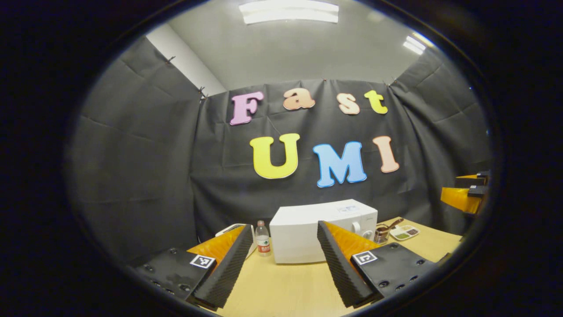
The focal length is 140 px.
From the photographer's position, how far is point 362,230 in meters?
0.426

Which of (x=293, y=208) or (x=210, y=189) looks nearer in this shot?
(x=293, y=208)

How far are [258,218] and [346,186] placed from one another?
2.029 ft

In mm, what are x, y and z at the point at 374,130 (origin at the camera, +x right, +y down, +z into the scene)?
(744, -268, 922)

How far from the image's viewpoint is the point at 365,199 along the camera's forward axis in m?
0.787

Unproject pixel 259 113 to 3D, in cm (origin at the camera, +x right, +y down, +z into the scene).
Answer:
(-18.0, -43.4, 107.1)

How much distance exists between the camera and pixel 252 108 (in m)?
1.082

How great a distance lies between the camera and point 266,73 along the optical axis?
2.180 metres

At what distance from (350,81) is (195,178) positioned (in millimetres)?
1721

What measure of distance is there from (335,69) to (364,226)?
8.393ft

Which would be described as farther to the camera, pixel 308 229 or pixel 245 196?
pixel 245 196

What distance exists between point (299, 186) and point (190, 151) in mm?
882

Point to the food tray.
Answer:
(404, 232)

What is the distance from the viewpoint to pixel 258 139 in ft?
3.212

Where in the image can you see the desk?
(286, 286)

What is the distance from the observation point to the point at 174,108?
0.787 meters

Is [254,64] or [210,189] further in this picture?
[254,64]

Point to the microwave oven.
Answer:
[308, 228]

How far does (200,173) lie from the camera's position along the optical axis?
0.925m

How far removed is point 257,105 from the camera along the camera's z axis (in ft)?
3.584
